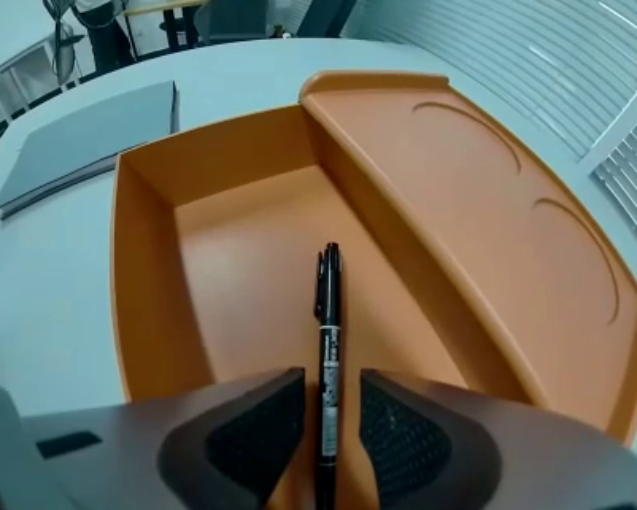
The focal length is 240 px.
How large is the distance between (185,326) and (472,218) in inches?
6.20

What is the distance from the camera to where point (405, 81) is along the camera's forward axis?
0.490 ft

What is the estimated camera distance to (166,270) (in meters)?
0.127

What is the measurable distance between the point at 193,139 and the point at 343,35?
41.75 inches

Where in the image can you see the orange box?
(232, 237)

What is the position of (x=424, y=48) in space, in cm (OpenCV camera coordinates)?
(30.5, -60.4, 52.9)

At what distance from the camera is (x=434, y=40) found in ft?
1.612

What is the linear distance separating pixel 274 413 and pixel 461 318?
0.280ft

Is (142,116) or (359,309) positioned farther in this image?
(142,116)

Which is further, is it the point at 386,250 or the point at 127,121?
the point at 127,121

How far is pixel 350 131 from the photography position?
4.68 inches

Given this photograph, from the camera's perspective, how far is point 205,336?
12.1 cm

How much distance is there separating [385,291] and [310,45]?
1.683 ft

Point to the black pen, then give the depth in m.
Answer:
(326, 348), 0.123 m

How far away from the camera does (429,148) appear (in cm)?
12.0

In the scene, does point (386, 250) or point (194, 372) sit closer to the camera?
point (194, 372)

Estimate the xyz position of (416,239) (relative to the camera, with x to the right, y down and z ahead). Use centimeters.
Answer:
(4.2, -0.7, 9.7)

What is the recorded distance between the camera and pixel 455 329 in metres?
0.103

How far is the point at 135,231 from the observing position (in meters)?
0.107
